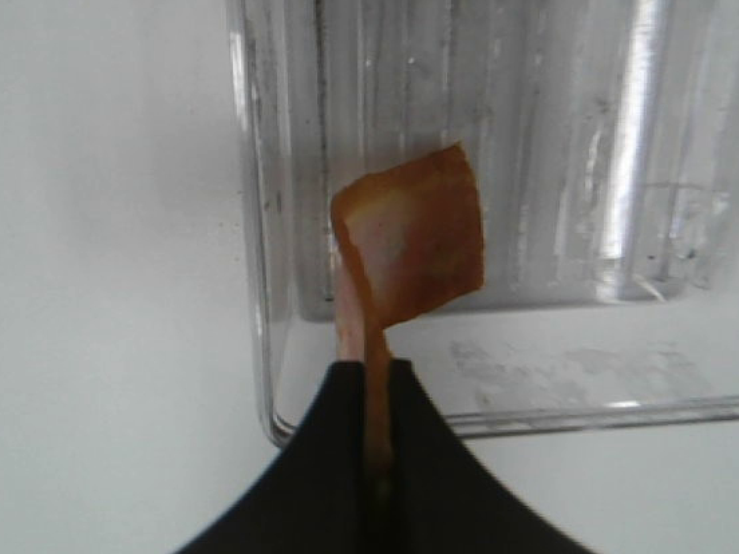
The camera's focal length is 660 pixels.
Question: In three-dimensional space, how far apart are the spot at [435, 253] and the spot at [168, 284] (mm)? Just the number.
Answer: 74

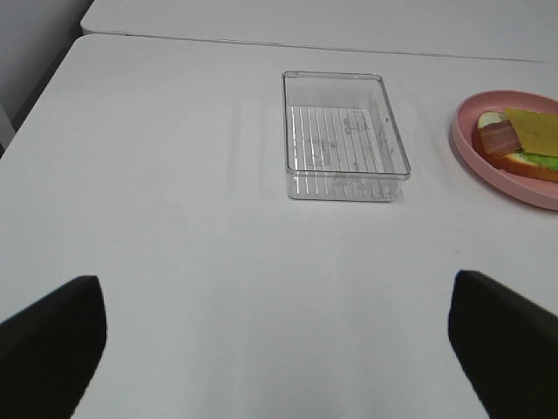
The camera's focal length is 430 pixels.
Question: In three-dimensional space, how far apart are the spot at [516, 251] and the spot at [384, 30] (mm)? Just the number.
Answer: 464

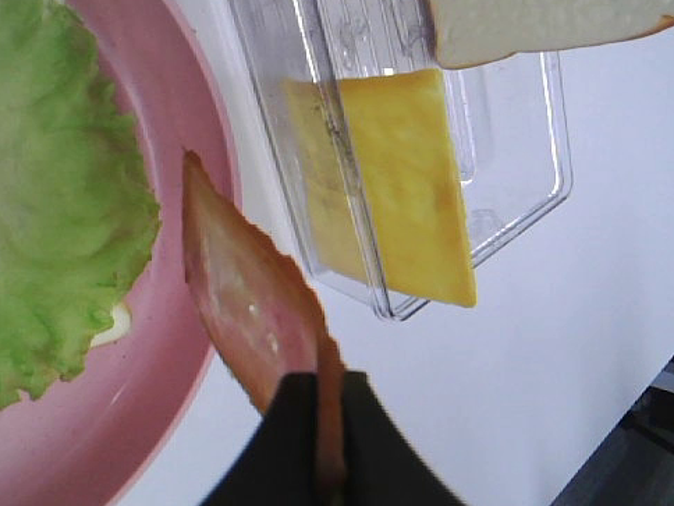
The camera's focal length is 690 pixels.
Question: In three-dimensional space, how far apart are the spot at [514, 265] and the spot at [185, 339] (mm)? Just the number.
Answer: 233

